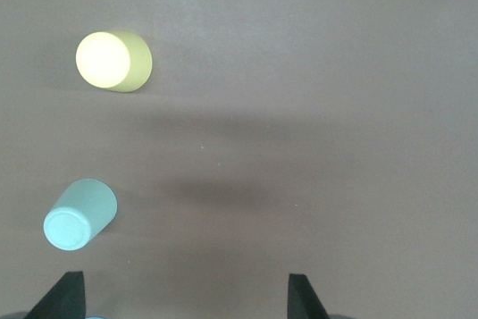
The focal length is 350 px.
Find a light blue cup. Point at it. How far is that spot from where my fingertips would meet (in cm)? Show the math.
Where the fingertips would meet: pixel (190, 281), depth ≈ 16.4 cm
Light blue cup: pixel (87, 205), depth ≈ 41.9 cm
Forward = object depth − fingertip depth = 41.9 − 16.4 = 25.5 cm
Right of the fingertips ≈ -14.2 cm
Down from the fingertips ≈ 0.1 cm
Straight-line distance = √(forward² + right² + down²) = √(25.5² + (-14.2)² + 0.1²) = 29.2 cm
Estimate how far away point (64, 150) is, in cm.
46.4
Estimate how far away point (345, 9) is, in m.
0.42
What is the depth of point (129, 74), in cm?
36.8
